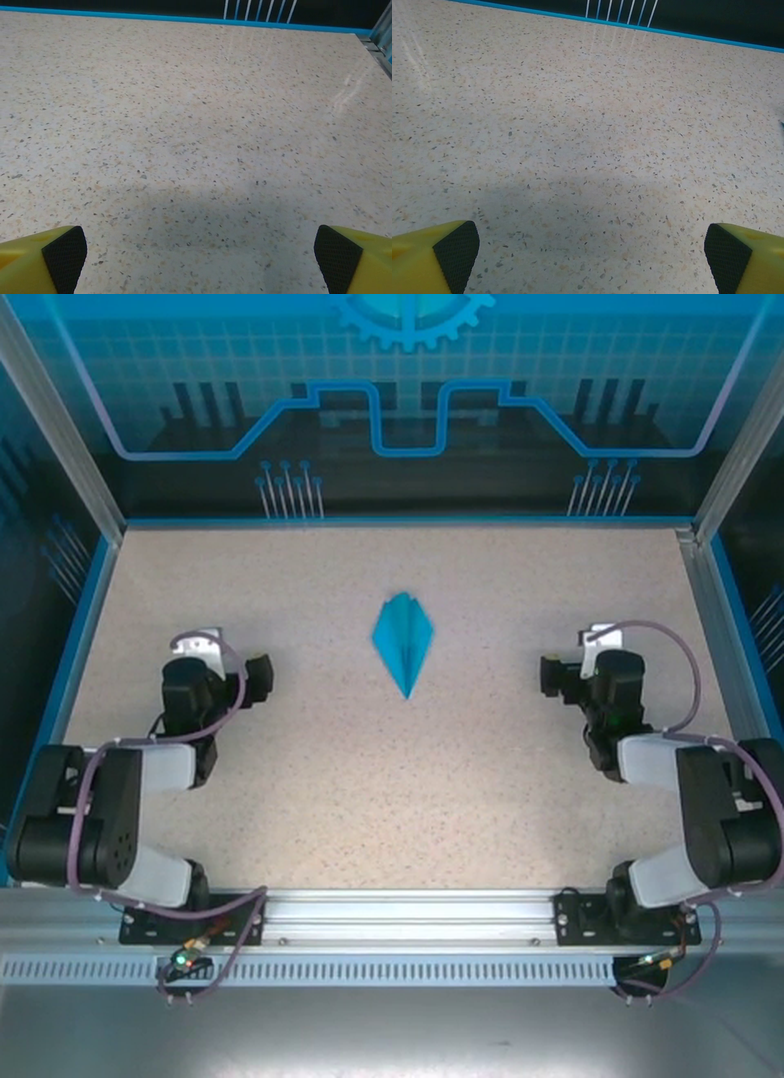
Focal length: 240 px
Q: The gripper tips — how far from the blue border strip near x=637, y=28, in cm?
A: 38.6 centimeters
